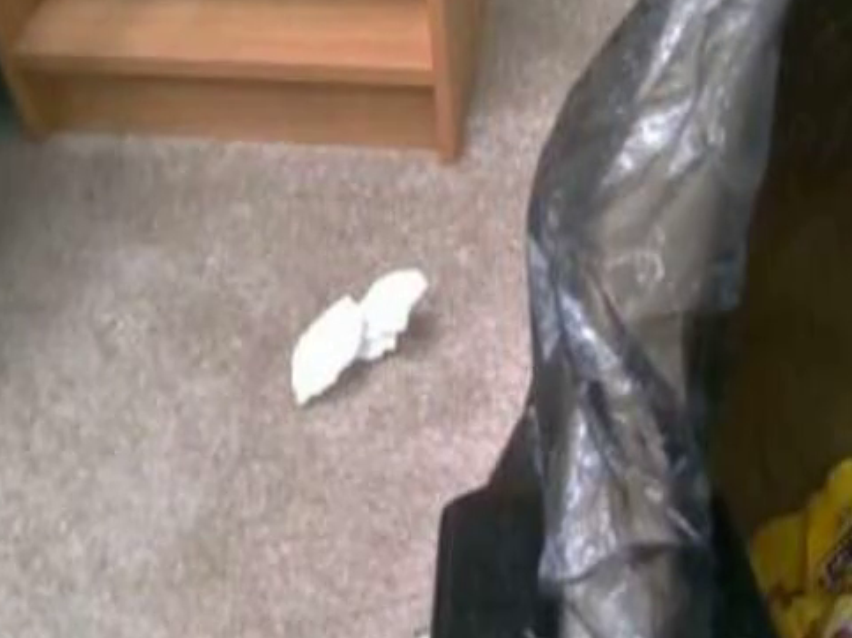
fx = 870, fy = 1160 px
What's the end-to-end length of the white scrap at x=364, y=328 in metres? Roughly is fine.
0.11
